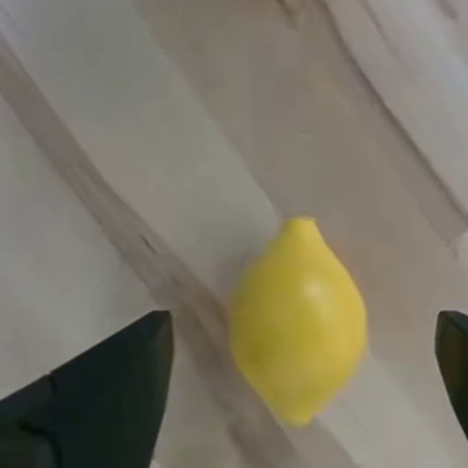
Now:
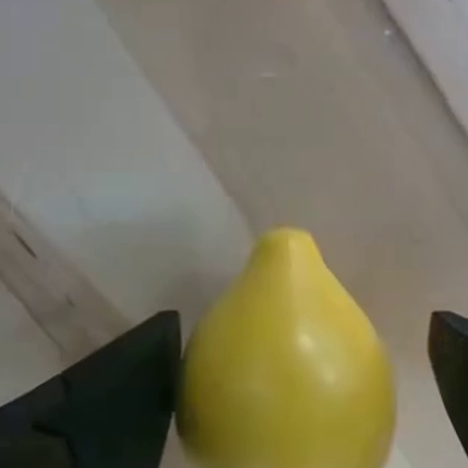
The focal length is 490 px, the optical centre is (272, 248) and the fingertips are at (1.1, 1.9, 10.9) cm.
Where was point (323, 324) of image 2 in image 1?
[320, 279]
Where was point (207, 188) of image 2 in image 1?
[261, 202]
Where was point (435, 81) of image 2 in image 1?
[409, 137]
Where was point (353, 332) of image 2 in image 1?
[339, 284]
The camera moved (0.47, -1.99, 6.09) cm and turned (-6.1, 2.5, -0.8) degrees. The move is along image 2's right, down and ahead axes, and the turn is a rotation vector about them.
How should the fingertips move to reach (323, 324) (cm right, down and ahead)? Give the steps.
Match in image 1: (320, 279)
Lens distortion: small
Corrected for the turn = (320, 279) rotated by (6.1, -2.5, 0.8) degrees = (298, 227)
Shift in y = 227 - 324 = -97 px
Pixels from centre = 227 - 248 = -21 px
Depth = (focal length · move down - pixels from centre · move ahead) / shift = (490 · (-1.99) - (-21) · 6.09) / (-97) = (-975.1 - (-127.89)) / (-97) = -847.21 / (-97) = 8.7 cm
Right of the camera = (x - centre x) · depth / focal length = (323 - 272) · 8.7 / 490 = 0.9 cm
Down from the camera = (y - centre y) · depth / focal length = (324 - 248) · 8.7 / 490 = 1.3 cm
Offset = (right, down, depth) - fingertips = (0.9, 1.3, 8.7) - (1.1, 1.9, 10.9) = (-0.2, -0.6, -2.2) cm
Between the fingers? maybe
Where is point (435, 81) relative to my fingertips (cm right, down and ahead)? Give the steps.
Match in image 1: (409, 137)
Lens distortion: small
Corrected for the turn = (409, 137) rotated by (6.1, -2.5, 0.8) degrees = (392, 84)
Shift in x = 392 - 435 = -43 px
Pixels from centre = 392 - 272 = 120 px
Depth = (focal length · move right - pixels from centre · move ahead) / shift = (490 · 0.47 - 120 · 6.09) / (-43) = (230.3 - 730.8) / (-43) = -500.5 / (-43) = 11.6 cm
Right of the camera = (x - centre x) · depth / focal length = (435 - 272) · 11.6 / 490 = 3.9 cm
Down from the camera = (y - centre y) · depth / focal length = (81 - 248) · 11.6 / 490 = -4.0 cm
Offset = (right, down, depth) - fingertips = (3.9, -4.0, 11.6) - (1.1, 1.9, 10.9) = (2.8, -5.9, 0.7) cm
Between the fingers? no
